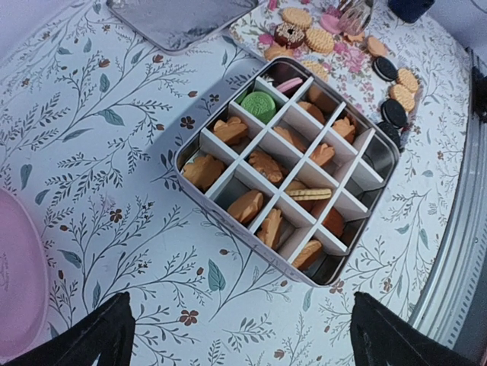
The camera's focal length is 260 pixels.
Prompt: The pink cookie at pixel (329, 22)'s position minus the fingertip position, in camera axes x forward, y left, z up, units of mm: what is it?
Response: (270, -147, 314)

